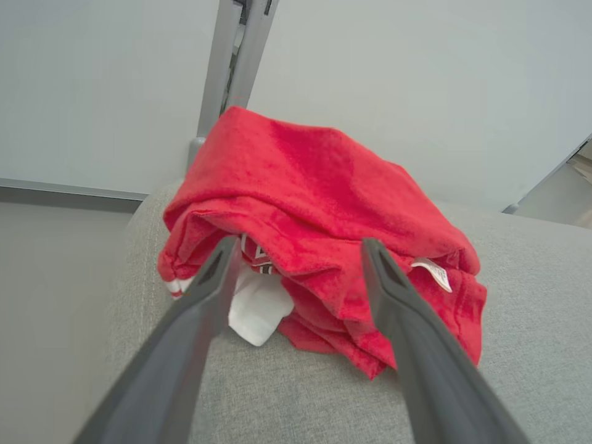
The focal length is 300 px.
<question>Which is nearer to us in this shot, the jerseys at <314, 203> or the spot at <581, 168>?
a: the jerseys at <314, 203> b: the spot at <581, 168></question>
<answer>a: the jerseys at <314, 203></answer>
<question>Which object lies further away from the lens, the spot at <420, 402> or the small white label at <433, 272>?
a: the small white label at <433, 272> b: the spot at <420, 402></question>
<answer>a: the small white label at <433, 272></answer>
<question>Between the white panel at <259, 308> and the spot at <140, 175>, what's closest to the camera?
a: the spot at <140, 175> b: the white panel at <259, 308></question>
<answer>b: the white panel at <259, 308></answer>
<question>is the spot at <143, 70> closer than 32 cm to the camera
a: Yes b: No</question>
<answer>b: No</answer>
<question>I want to know how far the spot at <235, 131> is from the camera.
a: 4.3 cm b: 2.1 cm c: 17.4 cm d: 8.6 cm</question>
<answer>c: 17.4 cm</answer>
<question>Say which is more distant from the camera: the spot at <448, 356> or the spot at <325, 423>.
a: the spot at <325, 423> b: the spot at <448, 356></question>
<answer>a: the spot at <325, 423></answer>
